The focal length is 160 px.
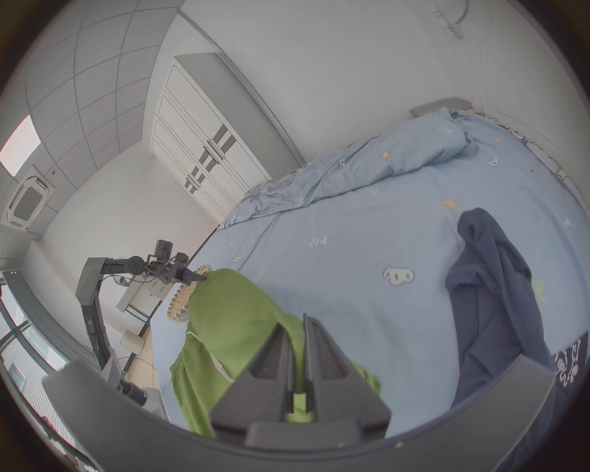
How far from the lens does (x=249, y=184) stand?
152.8 centimetres

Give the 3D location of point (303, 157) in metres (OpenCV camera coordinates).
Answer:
(0.102, -0.855, 1.608)

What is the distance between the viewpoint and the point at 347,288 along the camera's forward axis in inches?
11.16

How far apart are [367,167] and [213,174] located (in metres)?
1.67

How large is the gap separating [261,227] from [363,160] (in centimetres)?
52.5

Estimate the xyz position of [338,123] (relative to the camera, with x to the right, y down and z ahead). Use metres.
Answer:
(0.396, -1.000, 1.206)

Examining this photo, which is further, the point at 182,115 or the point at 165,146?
the point at 165,146

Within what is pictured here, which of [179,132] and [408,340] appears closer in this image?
[408,340]

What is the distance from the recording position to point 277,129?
1454mm

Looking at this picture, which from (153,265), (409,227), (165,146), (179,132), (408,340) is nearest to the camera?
(408,340)

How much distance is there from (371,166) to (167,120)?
206.9 centimetres

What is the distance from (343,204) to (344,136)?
45.66 inches

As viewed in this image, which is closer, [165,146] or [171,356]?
[171,356]

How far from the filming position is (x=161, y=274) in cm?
38.5

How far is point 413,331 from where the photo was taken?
0.550 ft

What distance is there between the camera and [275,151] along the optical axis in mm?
1419

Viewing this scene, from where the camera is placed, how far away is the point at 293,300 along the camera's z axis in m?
0.34

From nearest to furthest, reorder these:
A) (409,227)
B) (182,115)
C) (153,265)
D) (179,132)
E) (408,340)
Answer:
1. (408,340)
2. (409,227)
3. (153,265)
4. (182,115)
5. (179,132)

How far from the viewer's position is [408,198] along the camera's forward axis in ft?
1.10

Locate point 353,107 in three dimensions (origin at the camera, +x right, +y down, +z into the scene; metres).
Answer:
(0.493, -1.070, 1.041)

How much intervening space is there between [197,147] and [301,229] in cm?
161.1

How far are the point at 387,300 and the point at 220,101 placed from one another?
164.4 cm

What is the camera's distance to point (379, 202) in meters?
0.39
